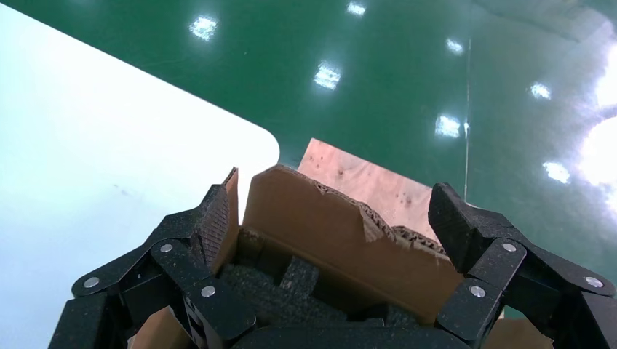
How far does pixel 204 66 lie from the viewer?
518mm

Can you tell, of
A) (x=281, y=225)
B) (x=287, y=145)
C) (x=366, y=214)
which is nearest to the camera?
(x=366, y=214)

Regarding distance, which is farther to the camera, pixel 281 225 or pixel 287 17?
pixel 287 17

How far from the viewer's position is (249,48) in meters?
0.551

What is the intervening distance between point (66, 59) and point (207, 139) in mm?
248

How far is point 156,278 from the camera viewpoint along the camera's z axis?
9.4cm

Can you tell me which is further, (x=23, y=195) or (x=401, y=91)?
(x=401, y=91)

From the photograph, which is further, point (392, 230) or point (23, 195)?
point (23, 195)

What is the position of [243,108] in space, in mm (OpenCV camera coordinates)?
(-106, -109, 499)

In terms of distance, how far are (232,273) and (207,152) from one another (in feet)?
0.594

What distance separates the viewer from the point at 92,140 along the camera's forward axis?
1.404 ft

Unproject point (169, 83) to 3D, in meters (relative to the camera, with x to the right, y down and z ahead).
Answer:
(-0.219, -0.147, 0.491)

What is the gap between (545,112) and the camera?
63.2 cm

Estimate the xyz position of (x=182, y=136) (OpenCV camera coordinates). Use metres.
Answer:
(-0.185, -0.060, 0.458)

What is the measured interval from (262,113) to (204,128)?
0.092 metres

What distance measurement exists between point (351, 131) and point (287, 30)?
9.34 inches

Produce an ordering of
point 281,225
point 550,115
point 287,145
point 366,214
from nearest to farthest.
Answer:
1. point 366,214
2. point 281,225
3. point 287,145
4. point 550,115

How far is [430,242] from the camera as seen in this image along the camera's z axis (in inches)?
10.80

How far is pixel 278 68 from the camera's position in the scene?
54.5cm

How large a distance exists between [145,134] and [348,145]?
301 mm

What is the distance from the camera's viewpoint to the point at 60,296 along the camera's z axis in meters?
0.347

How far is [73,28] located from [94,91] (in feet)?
0.439

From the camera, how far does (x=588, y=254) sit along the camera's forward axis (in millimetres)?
510
